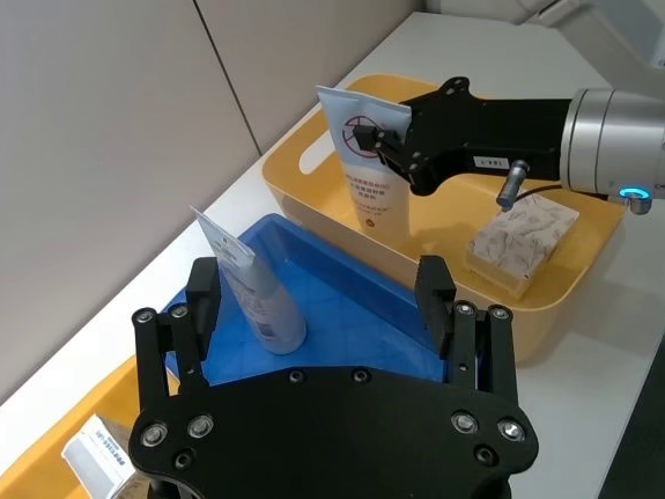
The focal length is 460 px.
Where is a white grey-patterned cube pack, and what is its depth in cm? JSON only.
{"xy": [522, 244], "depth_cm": 42.2}
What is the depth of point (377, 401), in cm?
10.7
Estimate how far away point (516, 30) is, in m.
0.786
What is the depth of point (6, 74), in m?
0.365
